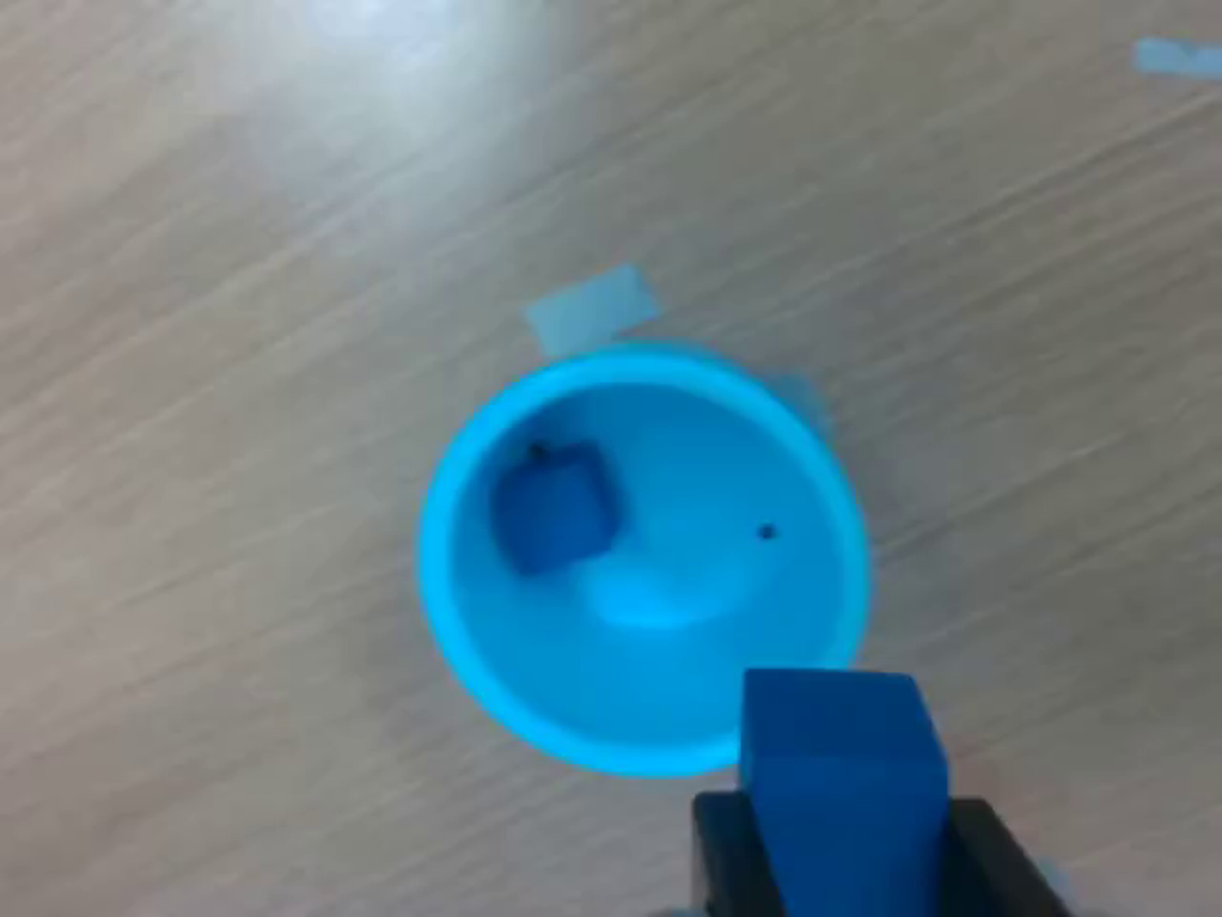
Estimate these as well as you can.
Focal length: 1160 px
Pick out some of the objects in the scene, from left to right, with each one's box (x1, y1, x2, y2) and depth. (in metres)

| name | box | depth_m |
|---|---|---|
| blue bowl | [418, 346, 869, 778] | 0.325 |
| blue tape piece | [525, 266, 661, 357] | 0.317 |
| blue tape piece | [1132, 38, 1222, 80] | 0.288 |

